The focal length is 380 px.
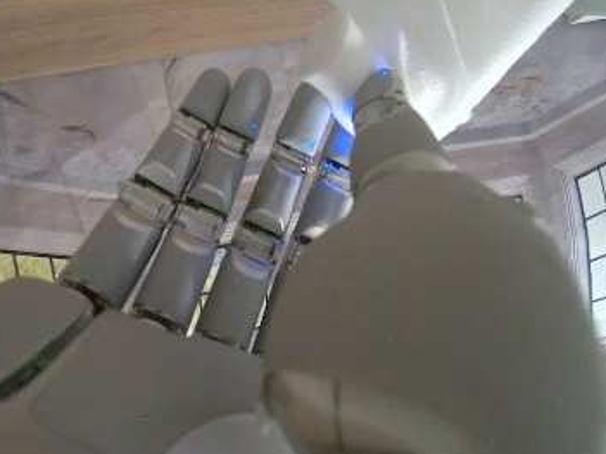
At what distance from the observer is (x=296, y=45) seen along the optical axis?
0.666 metres

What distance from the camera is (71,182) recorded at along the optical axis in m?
0.554

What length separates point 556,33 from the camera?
794mm

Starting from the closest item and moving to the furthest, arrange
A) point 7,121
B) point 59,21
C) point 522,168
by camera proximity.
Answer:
point 59,21 < point 7,121 < point 522,168

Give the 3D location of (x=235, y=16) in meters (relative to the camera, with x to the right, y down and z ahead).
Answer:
(-0.097, -0.269, 0.541)

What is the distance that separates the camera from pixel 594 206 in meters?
0.785

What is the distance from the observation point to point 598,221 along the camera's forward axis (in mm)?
783

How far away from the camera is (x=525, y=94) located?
77.3 centimetres

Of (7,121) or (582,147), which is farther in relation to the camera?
(582,147)

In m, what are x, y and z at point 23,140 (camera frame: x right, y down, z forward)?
(-0.433, -0.125, 0.538)

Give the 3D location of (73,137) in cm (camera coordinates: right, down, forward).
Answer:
(-36.0, -13.1, 55.8)

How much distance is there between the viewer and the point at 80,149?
0.560 m

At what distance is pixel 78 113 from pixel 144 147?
11.2 centimetres

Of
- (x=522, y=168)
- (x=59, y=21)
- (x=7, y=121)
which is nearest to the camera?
(x=59, y=21)

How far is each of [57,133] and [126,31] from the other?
187 millimetres

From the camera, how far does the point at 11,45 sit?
0.456 meters

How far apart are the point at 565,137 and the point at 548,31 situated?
176 mm

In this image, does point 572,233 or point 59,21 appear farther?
point 572,233

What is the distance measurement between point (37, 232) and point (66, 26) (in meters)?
0.282

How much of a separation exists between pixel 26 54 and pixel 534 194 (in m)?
0.834

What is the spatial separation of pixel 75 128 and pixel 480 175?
676 millimetres

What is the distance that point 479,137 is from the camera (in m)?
0.733
